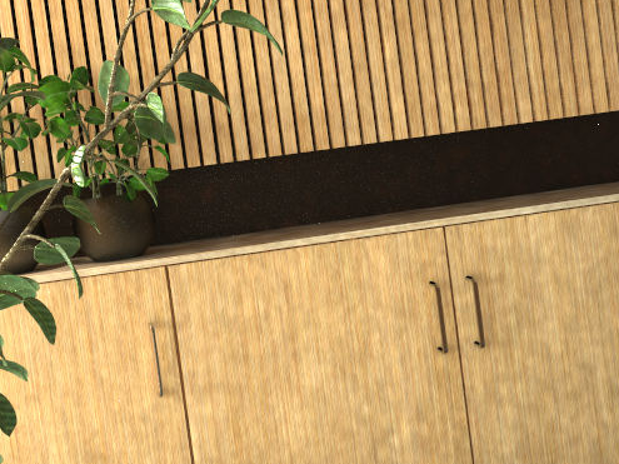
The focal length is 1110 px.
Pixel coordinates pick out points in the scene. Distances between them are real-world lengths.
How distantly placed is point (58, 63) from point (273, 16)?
106 cm

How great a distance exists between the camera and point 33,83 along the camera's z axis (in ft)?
17.0

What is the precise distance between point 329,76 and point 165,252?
1205 mm

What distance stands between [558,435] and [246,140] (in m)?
1.98

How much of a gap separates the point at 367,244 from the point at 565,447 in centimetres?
129

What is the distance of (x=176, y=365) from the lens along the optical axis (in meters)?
4.77

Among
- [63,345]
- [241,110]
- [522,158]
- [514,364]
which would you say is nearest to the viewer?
[63,345]

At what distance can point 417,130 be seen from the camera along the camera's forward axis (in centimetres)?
553

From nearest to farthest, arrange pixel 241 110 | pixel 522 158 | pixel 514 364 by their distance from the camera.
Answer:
pixel 514 364
pixel 241 110
pixel 522 158

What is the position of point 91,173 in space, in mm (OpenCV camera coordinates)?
(-973, -263, 4897)

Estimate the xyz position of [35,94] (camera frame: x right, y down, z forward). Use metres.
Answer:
(-0.85, -0.43, 3.38)

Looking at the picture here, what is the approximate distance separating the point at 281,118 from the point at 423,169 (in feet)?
2.73

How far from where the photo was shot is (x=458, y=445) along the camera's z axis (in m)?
5.01

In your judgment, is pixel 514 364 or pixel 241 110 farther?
pixel 241 110

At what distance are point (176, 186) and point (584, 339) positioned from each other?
2.06 m

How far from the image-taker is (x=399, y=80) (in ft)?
18.1

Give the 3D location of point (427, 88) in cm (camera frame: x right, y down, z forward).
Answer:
(58, -71, 553)

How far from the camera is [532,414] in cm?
507

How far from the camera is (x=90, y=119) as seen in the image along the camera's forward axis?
4779 millimetres

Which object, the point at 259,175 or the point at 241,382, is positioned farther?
the point at 259,175

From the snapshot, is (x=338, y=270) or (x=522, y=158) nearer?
(x=338, y=270)

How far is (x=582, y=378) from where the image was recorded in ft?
16.7

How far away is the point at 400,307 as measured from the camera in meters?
4.93
